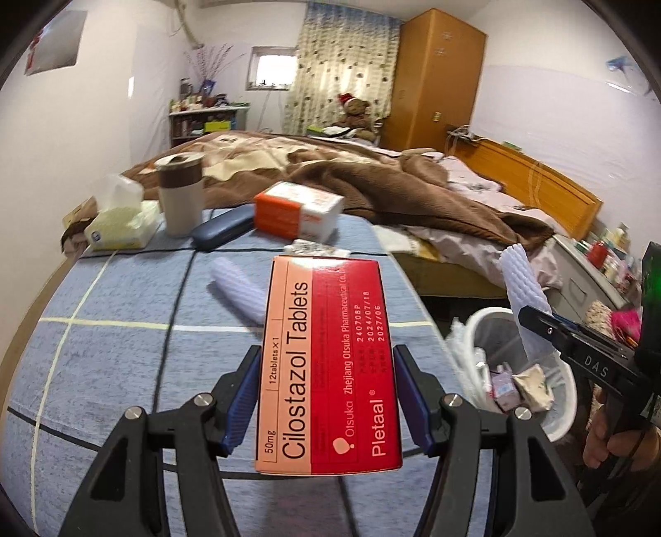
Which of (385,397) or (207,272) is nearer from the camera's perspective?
(385,397)

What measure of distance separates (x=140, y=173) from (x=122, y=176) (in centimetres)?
48.9

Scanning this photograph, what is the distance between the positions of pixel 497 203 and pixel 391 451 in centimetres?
131.1

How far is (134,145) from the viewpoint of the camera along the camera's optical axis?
128.4 centimetres

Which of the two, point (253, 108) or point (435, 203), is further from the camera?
point (253, 108)

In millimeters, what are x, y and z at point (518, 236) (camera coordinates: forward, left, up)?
(744, -717, 182)

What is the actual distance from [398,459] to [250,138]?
1730mm

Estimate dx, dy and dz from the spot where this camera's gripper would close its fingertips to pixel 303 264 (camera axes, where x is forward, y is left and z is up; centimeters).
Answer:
(0.3, 1.2, 4.5)

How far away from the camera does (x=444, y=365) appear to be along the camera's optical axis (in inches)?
10.30

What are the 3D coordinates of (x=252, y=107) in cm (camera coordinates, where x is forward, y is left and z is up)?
(208.4, 77.4, 183.8)

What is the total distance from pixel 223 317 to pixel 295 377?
201 millimetres

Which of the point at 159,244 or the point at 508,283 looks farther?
the point at 159,244

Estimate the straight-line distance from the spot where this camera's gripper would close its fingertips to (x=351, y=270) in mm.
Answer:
45

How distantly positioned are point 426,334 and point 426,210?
0.520 m

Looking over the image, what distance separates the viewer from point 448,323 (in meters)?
1.023

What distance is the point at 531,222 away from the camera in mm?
729

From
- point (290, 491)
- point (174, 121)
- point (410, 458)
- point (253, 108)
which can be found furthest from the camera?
point (253, 108)

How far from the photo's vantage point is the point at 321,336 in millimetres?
110

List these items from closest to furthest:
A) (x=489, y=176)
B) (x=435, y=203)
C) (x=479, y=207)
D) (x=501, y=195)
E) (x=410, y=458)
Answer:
(x=410, y=458) → (x=435, y=203) → (x=479, y=207) → (x=501, y=195) → (x=489, y=176)

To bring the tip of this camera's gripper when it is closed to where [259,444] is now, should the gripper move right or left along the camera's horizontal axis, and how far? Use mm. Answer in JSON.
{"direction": "left", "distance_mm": 26}

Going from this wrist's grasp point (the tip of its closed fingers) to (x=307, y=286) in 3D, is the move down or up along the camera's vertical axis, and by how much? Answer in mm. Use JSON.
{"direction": "up", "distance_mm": 34}

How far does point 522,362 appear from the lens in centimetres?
34.6

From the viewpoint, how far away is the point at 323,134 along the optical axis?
2.071m

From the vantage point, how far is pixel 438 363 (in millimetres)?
263

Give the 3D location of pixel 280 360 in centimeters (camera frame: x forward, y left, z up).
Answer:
(10.3, 1.9, -3.2)

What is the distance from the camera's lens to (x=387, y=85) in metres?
1.944

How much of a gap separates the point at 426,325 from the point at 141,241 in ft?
1.487
